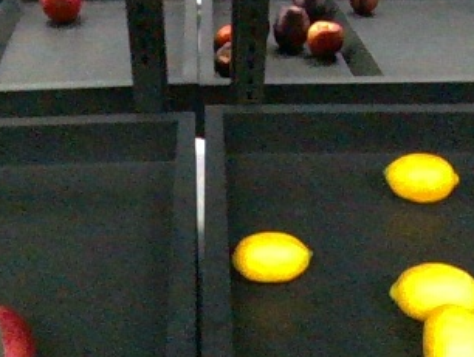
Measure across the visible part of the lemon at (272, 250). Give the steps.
Physical span ≈ 5.7 cm
Opposite edges: (272, 232), (272, 281)
Span in pixels = 281 - 232 = 49 px
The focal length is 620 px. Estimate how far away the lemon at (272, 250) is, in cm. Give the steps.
Distance from the camera = focal length * physical span / span in pixels = 620 * 5.7 / 49 = 72.1 cm
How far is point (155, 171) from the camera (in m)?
0.907
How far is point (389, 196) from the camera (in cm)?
84.4
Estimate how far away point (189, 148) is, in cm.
84.4
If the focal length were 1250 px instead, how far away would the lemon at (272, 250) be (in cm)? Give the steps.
Distance from the camera = focal length * physical span / span in pixels = 1250 * 5.7 / 49 = 145.4 cm
